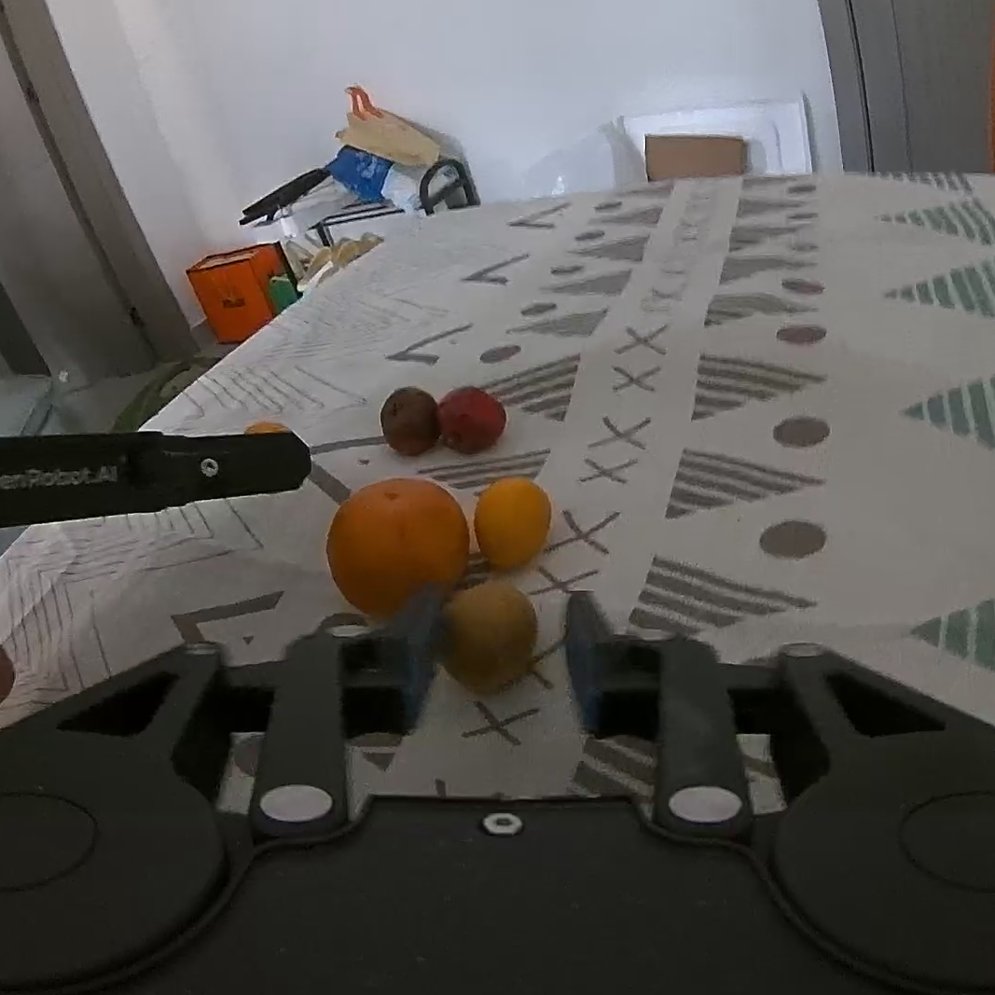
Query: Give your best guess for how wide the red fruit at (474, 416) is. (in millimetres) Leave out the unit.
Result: 24
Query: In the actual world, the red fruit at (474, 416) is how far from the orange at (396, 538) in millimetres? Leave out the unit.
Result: 75
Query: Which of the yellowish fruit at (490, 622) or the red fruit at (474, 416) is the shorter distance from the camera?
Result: yellowish fruit
